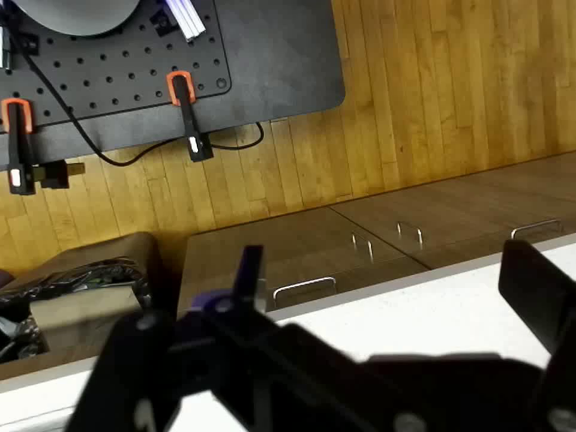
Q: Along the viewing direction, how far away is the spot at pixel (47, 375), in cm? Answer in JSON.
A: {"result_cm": 55.4}
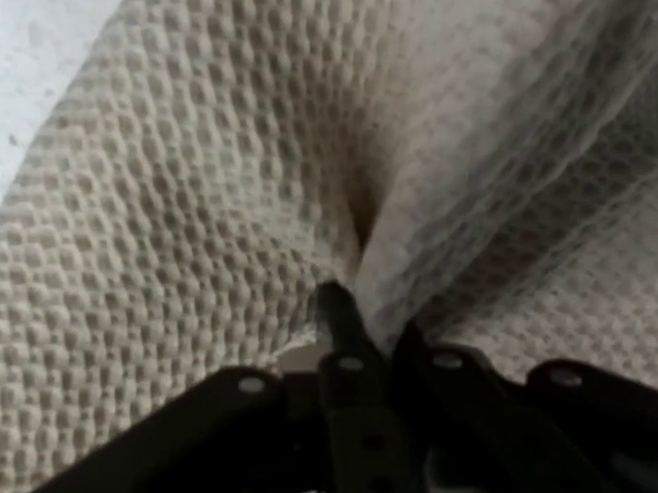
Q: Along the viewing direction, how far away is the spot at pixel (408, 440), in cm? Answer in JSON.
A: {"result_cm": 10.2}
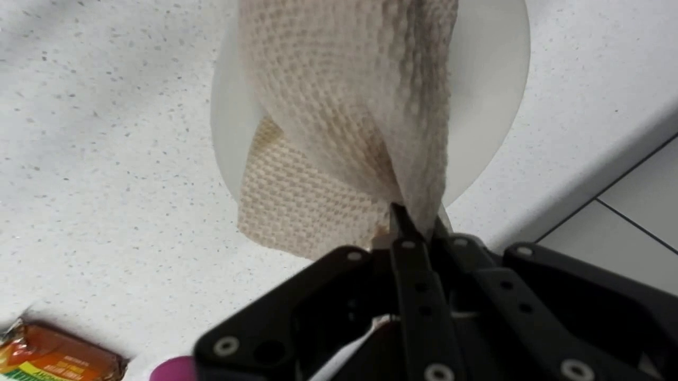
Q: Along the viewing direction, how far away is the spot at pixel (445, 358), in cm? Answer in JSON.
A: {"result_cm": 7.3}
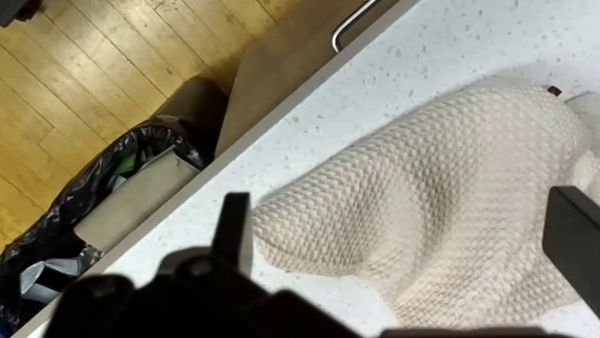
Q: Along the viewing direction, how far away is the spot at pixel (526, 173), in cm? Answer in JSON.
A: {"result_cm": 34.3}
